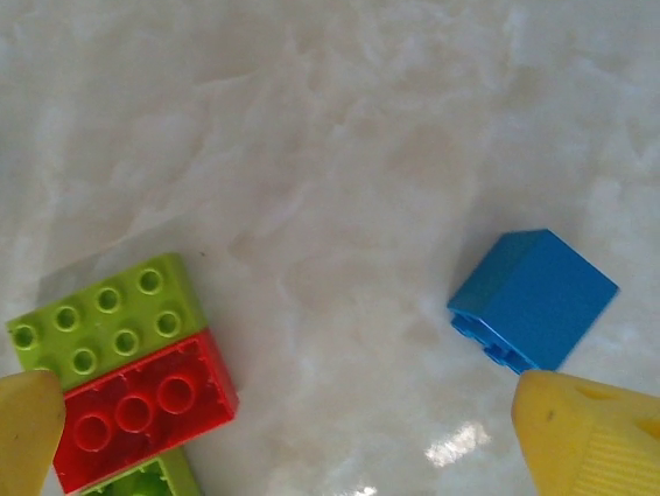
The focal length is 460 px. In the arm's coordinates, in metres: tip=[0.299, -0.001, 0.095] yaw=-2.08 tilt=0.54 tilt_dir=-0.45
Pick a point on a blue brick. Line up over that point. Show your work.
Blue brick: pixel (532, 298)
Going straight down, the gripper lands at: (297, 331)
Offset right in the image ≈ 0.078 m
Offset up in the image ≈ 0.015 m
Image right, in the arm's axes = (cos(yaw), sin(yaw)) = (cos(-2.08), sin(-2.08)) = (-0.487, -0.873)
Image up, in the arm's axes = (-sin(yaw), cos(yaw)) = (0.873, -0.487)
Move = offset right × image right + offset up × image up = 0.078 × (-0.487, -0.873) + 0.015 × (0.873, -0.487) = (-0.025, -0.075) m
Goal = tip + move = (0.299, -0.001) + (-0.025, -0.075) = (0.274, -0.076) m
Distance to move = √((-0.025)² + (-0.075)²) = 0.079 m
Already lined up (within 0.02 m)? 0.079 ≥ 0.02, so no
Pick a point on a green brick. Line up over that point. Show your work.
Green brick: pixel (106, 327)
Going straight down, the gripper lands at: (297, 331)
Offset right in the image ≈ -0.067 m
Offset up in the image ≈ 0.005 m
Image right, in the arm's axes = (cos(yaw), sin(yaw)) = (cos(-2.08), sin(-2.08)) = (-0.487, -0.873)
Image up, in the arm's axes = (-sin(yaw), cos(yaw)) = (0.873, -0.487)
Move = offset right × image right + offset up × image up = -0.067 × (-0.487, -0.873) + 0.005 × (0.873, -0.487) = (0.037, 0.056) m
Goal = tip + move = (0.299, -0.001) + (0.037, 0.056) = (0.336, 0.055) m
Distance to move = √(0.037² + 0.056²) = 0.067 m
Already lined up (within 0.02 m)? 0.067 ≥ 0.02, so no
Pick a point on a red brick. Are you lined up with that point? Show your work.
Red brick: pixel (147, 409)
Going straight down, the gripper lands at: (297, 331)
Offset right in the image ≈ -0.052 m
Offset up in the image ≈ -0.023 m
Image right, in the arm's axes = (cos(yaw), sin(yaw)) = (cos(-2.08), sin(-2.08)) = (-0.487, -0.873)
Image up, in the arm's axes = (-sin(yaw), cos(yaw)) = (0.873, -0.487)
Move = offset right × image right + offset up × image up = -0.052 × (-0.487, -0.873) + (-0.023) × (0.873, -0.487) = (0.005, 0.057) m
Goal = tip + move = (0.299, -0.001) + (0.005, 0.057) = (0.304, 0.056) m
Distance to move = √(0.005² + 0.057²) = 0.057 m
Lined up (within 0.02 m)? 0.057 ≥ 0.02, so no
